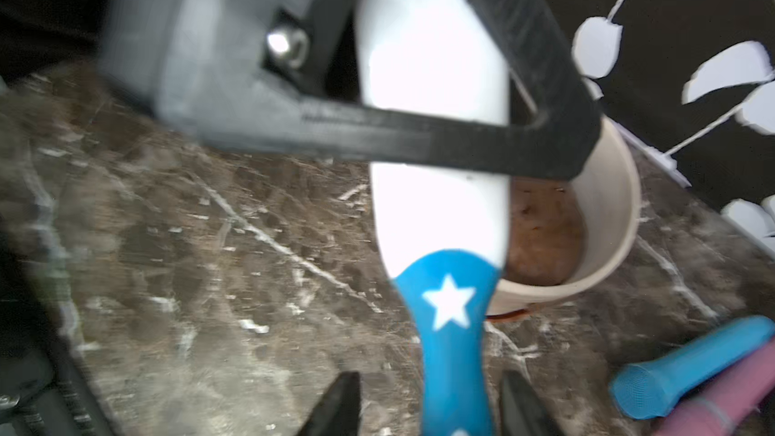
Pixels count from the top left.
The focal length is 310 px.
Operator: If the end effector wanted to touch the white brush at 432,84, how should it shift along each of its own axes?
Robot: Right: 0.1 cm, up: 8.1 cm, forward: 1.0 cm
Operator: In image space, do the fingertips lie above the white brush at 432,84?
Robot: No
